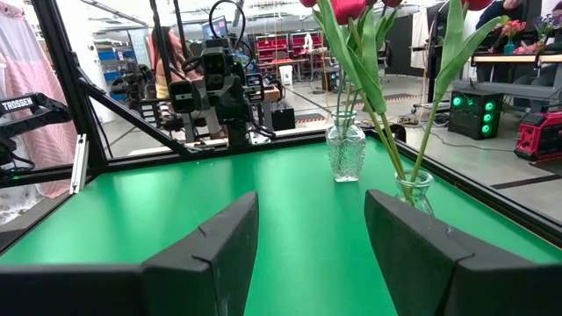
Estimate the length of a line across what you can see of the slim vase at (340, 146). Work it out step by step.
True size ≈ 6.9 cm
Endpoints: (327, 146), (364, 146)
Size in the image = 364 - 327 = 37 px
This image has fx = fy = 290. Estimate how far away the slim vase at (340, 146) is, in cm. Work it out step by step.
Distance = focal length × true size / size in the image = 290 × 6.9 / 37 = 54.1 cm
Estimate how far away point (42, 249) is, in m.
0.446
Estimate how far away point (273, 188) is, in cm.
56.8
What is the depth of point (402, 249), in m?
0.081
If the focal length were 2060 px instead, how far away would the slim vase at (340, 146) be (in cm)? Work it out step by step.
Distance = focal length × true size / size in the image = 2060 × 6.9 / 37 = 384.2 cm
